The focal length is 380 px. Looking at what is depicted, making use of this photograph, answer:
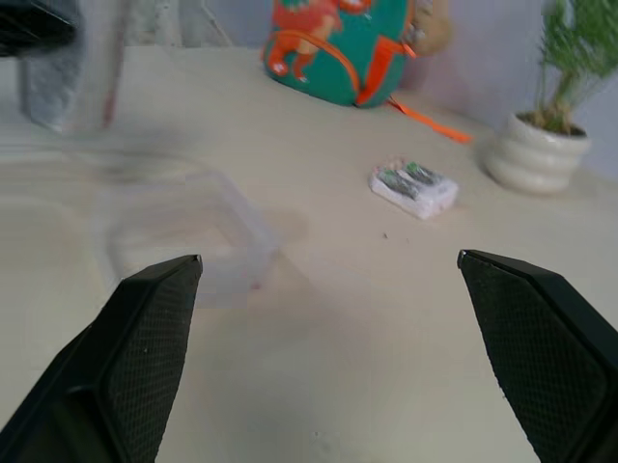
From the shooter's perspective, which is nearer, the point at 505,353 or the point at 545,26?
the point at 505,353

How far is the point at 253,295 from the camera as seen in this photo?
0.274 metres

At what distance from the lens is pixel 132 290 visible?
7.2 centimetres

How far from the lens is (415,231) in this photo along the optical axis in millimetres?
376

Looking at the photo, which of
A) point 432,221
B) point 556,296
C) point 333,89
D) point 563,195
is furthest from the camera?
point 333,89

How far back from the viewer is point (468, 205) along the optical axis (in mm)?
435

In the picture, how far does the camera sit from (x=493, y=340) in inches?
3.39

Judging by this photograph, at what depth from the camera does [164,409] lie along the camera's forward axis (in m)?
0.074

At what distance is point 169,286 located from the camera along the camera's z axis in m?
0.079

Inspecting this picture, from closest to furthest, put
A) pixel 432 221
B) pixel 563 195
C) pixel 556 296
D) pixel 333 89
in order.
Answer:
1. pixel 556 296
2. pixel 432 221
3. pixel 563 195
4. pixel 333 89

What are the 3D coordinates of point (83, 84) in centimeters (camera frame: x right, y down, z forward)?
(-13.2, -8.6, 22.5)

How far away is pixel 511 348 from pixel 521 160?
45.1 cm

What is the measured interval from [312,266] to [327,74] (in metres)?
0.412

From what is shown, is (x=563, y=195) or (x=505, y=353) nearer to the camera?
(x=505, y=353)

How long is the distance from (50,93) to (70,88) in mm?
17

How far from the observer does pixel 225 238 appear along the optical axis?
1.042ft

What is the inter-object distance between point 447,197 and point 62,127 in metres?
0.355

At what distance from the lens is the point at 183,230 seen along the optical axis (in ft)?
1.041

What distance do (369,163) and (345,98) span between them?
0.191 m

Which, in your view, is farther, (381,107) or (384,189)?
(381,107)

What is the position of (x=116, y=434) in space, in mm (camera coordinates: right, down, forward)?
(-29, 32, 58)

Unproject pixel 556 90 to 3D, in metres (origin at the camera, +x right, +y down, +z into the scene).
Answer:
(0.301, -0.165, 0.450)
